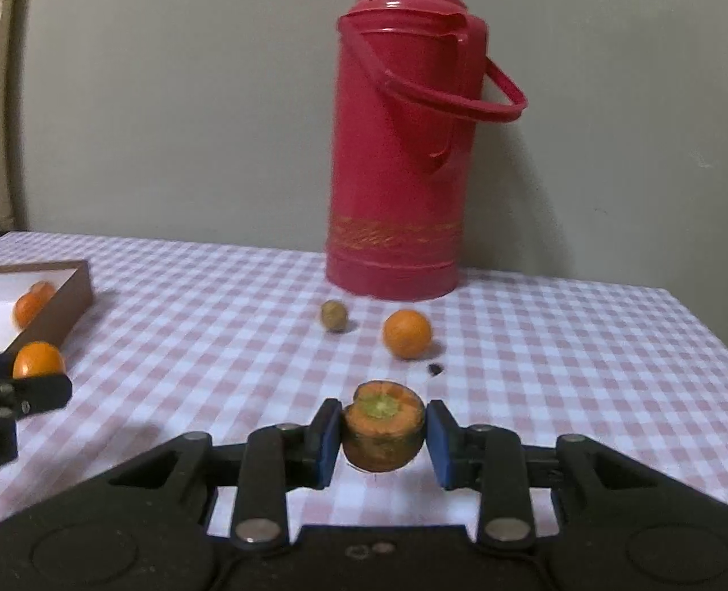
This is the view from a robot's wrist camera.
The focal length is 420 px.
What depth does the camera see pixel (310, 270) at?
About 0.492 meters
If I'm looking through this camera, how far away is pixel (528, 403)?
About 0.282 meters
Work out how far pixel (589, 368) is from pixel (528, 403).
About 0.088 meters
Say how far pixel (288, 307) is from pixel (228, 113).
About 0.318 meters
farther from camera: pixel (288, 307) or pixel (589, 368)?
Pixel (288, 307)
Checking: how far is pixel (651, 269) from my camera right now?
About 0.514 meters
what's the real distance pixel (310, 270) to pixel (66, 58)
About 0.618 meters
